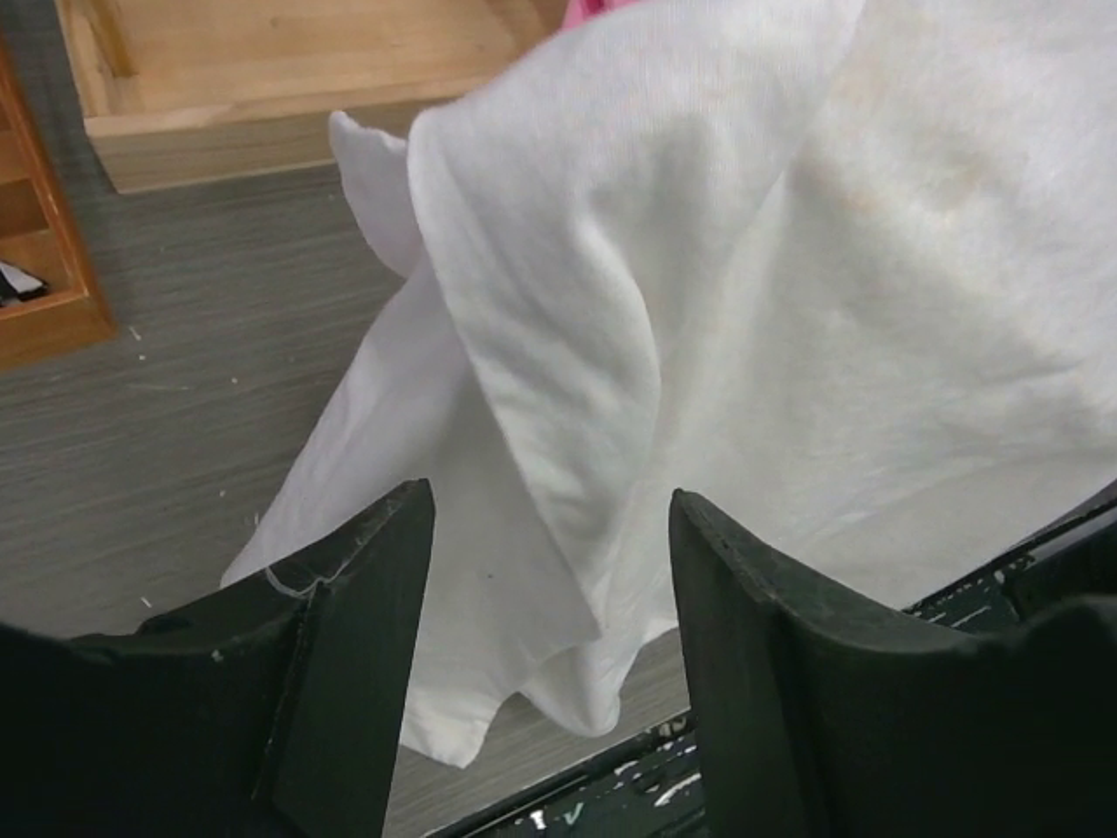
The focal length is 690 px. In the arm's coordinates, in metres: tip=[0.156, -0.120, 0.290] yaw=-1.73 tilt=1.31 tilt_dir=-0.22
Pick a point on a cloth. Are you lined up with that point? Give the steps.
Cloth: pixel (774, 257)
Where the gripper would land if lowered straight down: (442, 641)
Error right in the image ≈ 0.044 m
Error up in the image ≈ 0.052 m
Image right, in the arm's axes = (cos(yaw), sin(yaw)) = (cos(-1.73), sin(-1.73)) = (-0.159, -0.987)
Image up, in the arm's axes = (-sin(yaw), cos(yaw)) = (0.987, -0.159)
Move = error right · image right + error up · image up = 0.044 · (-0.159, -0.987) + 0.052 · (0.987, -0.159) = (0.044, -0.052) m
Goal = tip + move = (0.156, -0.120) + (0.044, -0.052) = (0.200, -0.172) m
Distance to move = √(0.044² + (-0.052)²) = 0.068 m
Lined up (within 0.02 m)? 0.068 ≥ 0.02, so no
